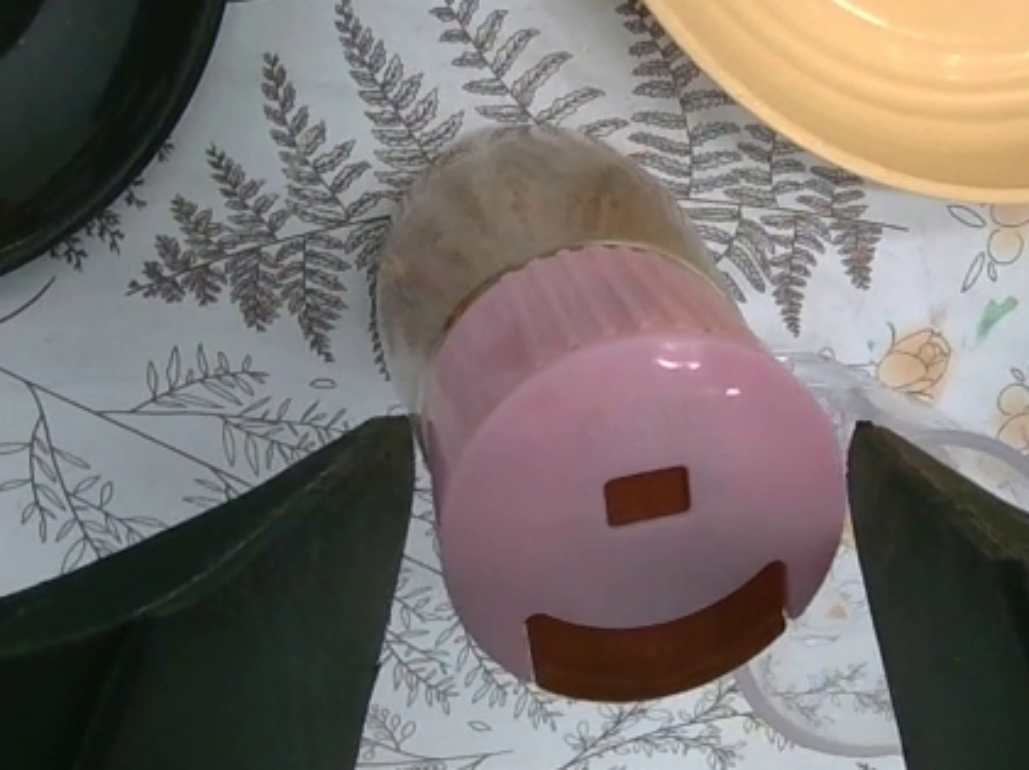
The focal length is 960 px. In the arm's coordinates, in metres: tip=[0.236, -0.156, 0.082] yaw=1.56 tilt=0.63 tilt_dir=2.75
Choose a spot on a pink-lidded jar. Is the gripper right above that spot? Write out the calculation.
Pink-lidded jar: at (639, 470)
Going straight down, the gripper lands at: (629, 447)
Gap right in the picture ≈ -0.008 m
Gap up in the picture ≈ 0.012 m, ignoring height (the point only appears below the landing spot because of the viewpoint)
Picture right, in the arm's axes = (cos(yaw), sin(yaw)) = (cos(1.56), sin(1.56)) = (0.011, 1.000)
Picture up, in the arm's axes = (-sin(yaw), cos(yaw)) = (-1.000, 0.011)
Move = gap right * picture right + gap up * picture up = -0.008 * (0.011, 1.000) + 0.012 * (-1.000, 0.011) = (-0.012, -0.008) m
New position = tip + move = (0.236, -0.156) + (-0.012, -0.008) = (0.224, -0.164) m
Distance to move = sqrt((-0.012)^2 + (-0.008)^2) = 0.014 m
Lined up (within 0.02 m)? 0.014 < 0.02, so yes
